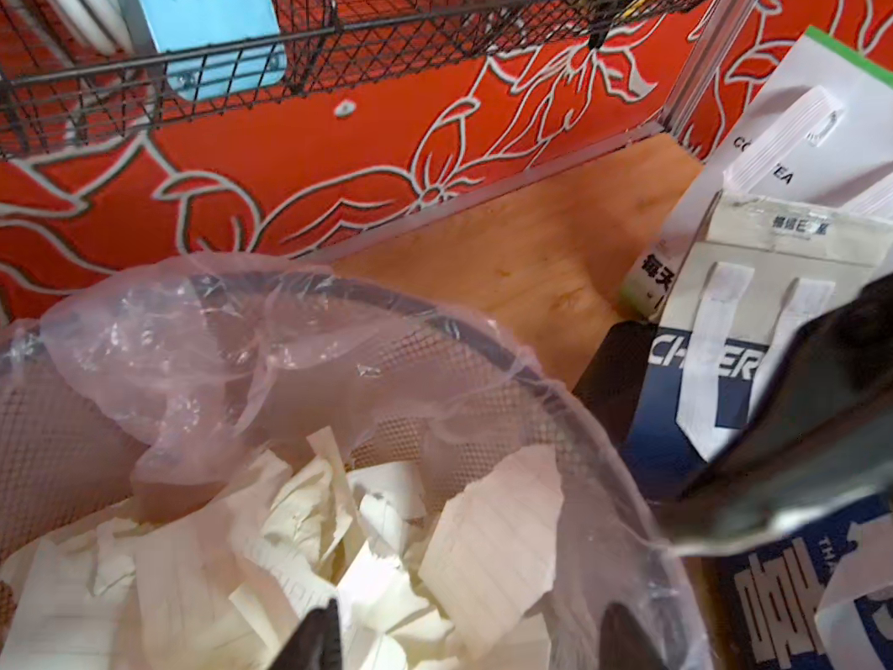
Quick check: width of the white receipt at pixel (x=489, y=554) (centimeters)?
About 4.5 centimetres.
From this vantage point, how far off is the white receipt at pixel (x=489, y=554) (centimeters)?
About 20.4 centimetres.
